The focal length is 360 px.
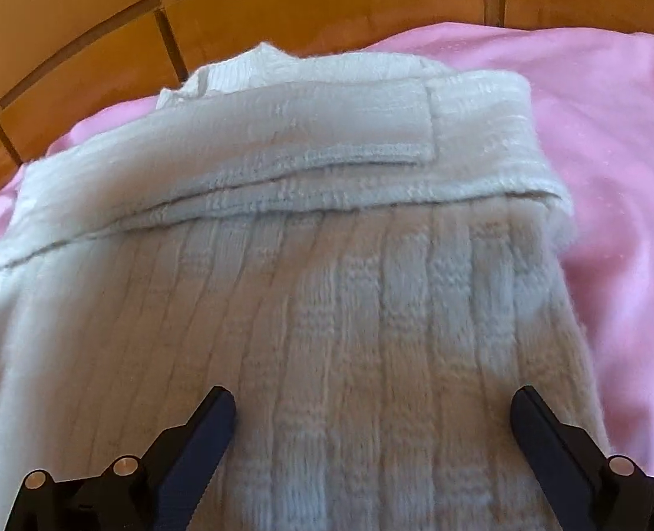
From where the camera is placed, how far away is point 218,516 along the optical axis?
9.0 cm

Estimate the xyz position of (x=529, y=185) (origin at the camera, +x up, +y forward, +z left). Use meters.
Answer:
(0.035, 0.130, -0.082)

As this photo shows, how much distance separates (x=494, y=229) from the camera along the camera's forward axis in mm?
126

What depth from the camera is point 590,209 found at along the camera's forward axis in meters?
0.148

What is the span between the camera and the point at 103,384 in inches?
5.28

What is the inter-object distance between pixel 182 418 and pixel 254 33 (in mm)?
409

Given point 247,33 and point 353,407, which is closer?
point 353,407

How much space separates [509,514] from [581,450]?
3.0cm

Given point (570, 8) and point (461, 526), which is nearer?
point (461, 526)

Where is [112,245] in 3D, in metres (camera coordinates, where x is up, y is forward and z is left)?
(0.014, 0.187, 0.128)

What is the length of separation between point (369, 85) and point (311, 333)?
0.161 metres

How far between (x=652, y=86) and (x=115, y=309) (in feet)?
1.517

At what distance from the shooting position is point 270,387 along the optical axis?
0.114m

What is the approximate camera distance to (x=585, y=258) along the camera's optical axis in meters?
0.131

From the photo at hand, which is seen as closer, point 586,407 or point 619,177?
point 586,407

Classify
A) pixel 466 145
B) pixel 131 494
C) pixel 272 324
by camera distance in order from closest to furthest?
pixel 131 494 → pixel 272 324 → pixel 466 145

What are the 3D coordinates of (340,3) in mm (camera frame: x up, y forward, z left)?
(295, 328, -4)

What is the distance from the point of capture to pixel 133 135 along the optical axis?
24.1 cm

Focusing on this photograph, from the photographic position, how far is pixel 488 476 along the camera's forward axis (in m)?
0.081

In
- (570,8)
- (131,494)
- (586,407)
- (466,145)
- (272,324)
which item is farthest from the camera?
(570,8)

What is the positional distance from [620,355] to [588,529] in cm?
8.4

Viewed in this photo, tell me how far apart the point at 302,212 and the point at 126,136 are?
188mm

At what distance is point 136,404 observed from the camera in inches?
4.88
